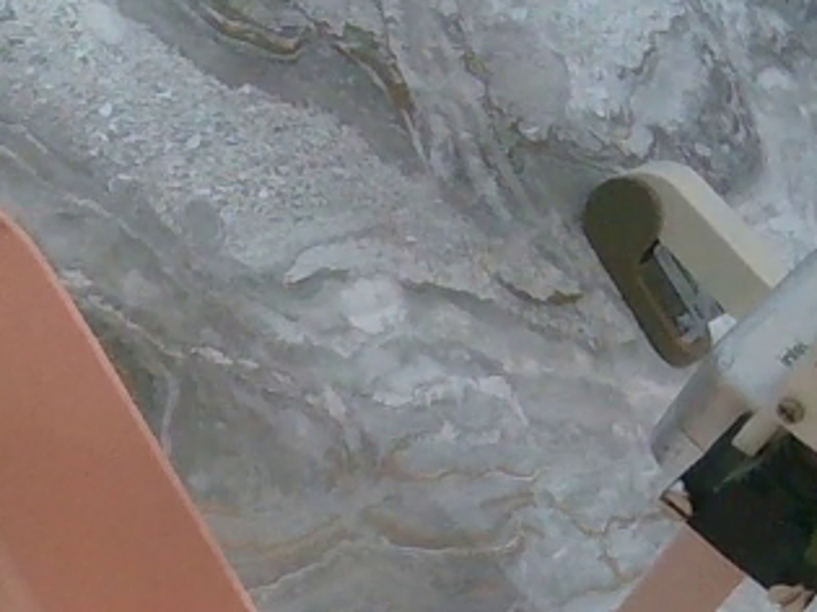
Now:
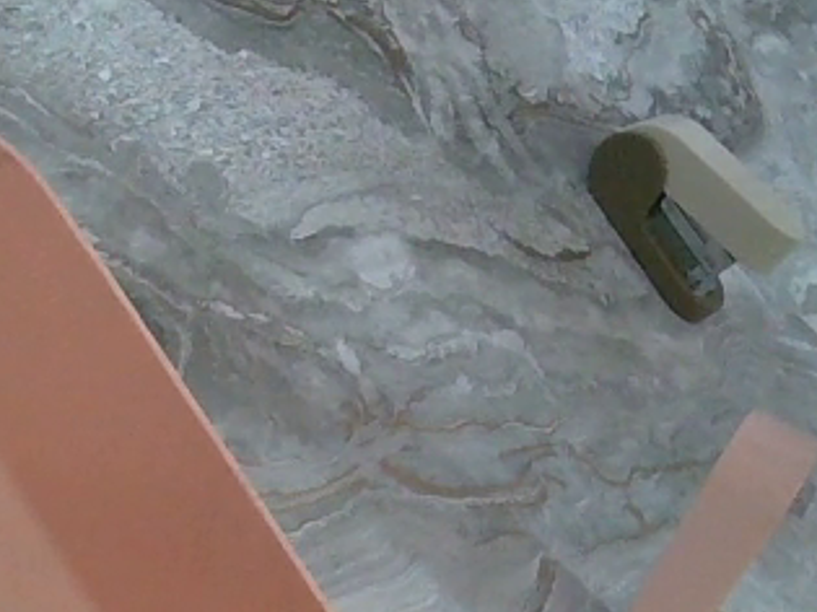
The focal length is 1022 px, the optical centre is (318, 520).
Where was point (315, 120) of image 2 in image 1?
[314, 158]
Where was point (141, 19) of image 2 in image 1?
[145, 52]
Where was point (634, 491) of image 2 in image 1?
[610, 541]
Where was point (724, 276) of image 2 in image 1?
[713, 324]
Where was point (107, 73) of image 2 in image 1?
[108, 109]
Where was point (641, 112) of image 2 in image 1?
[640, 151]
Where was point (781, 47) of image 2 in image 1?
[784, 83]
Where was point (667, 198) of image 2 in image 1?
[660, 245]
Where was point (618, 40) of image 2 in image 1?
[622, 75]
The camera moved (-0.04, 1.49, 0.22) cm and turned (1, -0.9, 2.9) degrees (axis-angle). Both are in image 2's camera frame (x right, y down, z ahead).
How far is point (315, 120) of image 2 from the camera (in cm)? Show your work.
Same point in image 1: (314, 158)
Lens distortion: small
Without the rotation = (314, 158) rotated by (-1, 0.9, -2.9) degrees = (312, 178)
Shift in y = 178 - 120 = 58 px
Pixels from centre = 178 - 520 = -342 px
Depth = (focal length * move down - pixels from centre * move ahead) / shift = (1022 * 1.49 - (-342) * 0.22) / 58 = (1522.78 - (-75.24)) / 58 = 1598.02 / 58 = 27.6 cm
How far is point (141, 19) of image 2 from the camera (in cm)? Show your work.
Same point in image 1: (145, 52)
Lens distortion: small
Without the rotation = (145, 52) rotated by (-1, 0.9, -2.9) degrees = (140, 83)
Shift in y = 83 - 19 = 64 px
Pixels from centre = 83 - 520 = -437 px
Depth = (focal length * move down - pixels from centre * move ahead) / shift = (1022 * 1.49 - (-437) * 0.22) / 64 = (1522.78 - (-96.14)) / 64 = 1618.92 / 64 = 25.3 cm
